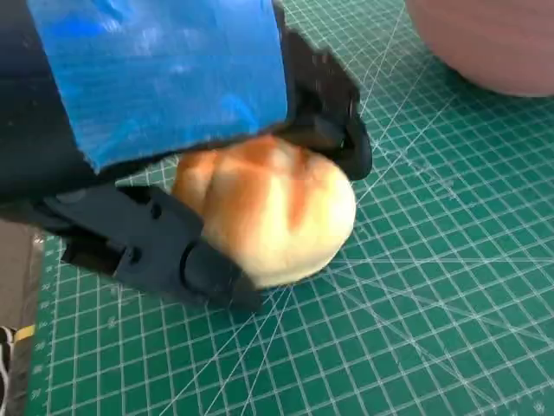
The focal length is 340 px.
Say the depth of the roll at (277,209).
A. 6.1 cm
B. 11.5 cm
B

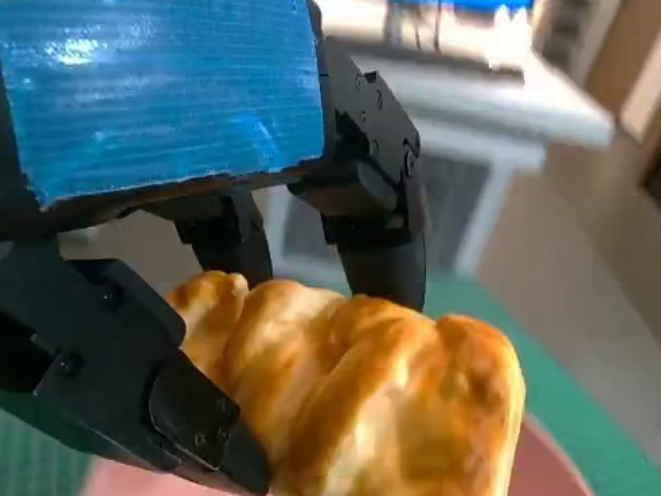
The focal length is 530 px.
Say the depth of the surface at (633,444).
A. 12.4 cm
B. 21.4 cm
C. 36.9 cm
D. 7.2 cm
C

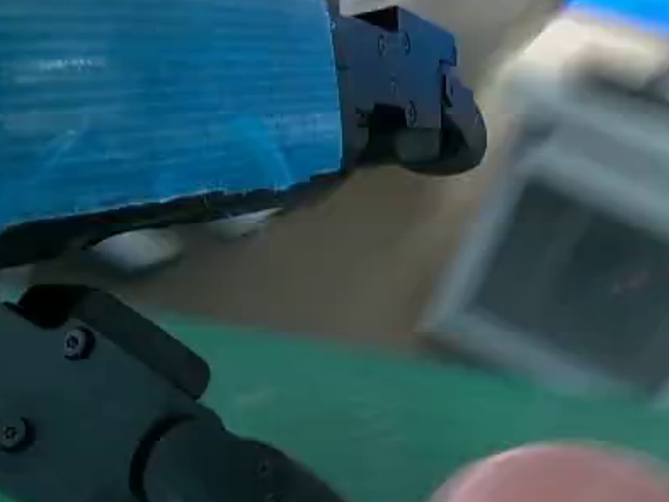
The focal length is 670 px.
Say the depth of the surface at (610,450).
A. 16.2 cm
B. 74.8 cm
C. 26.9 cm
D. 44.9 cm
D

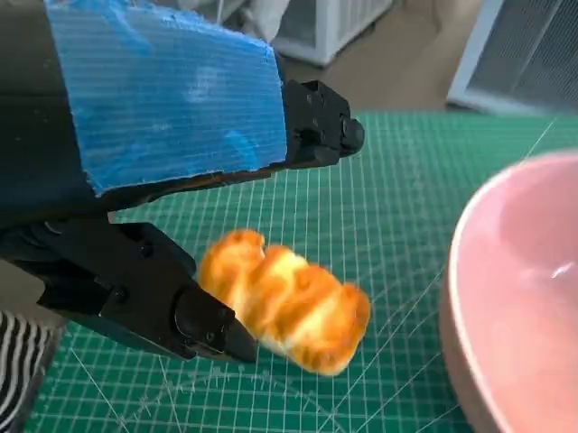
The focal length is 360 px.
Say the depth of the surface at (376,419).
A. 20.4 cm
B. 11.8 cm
A

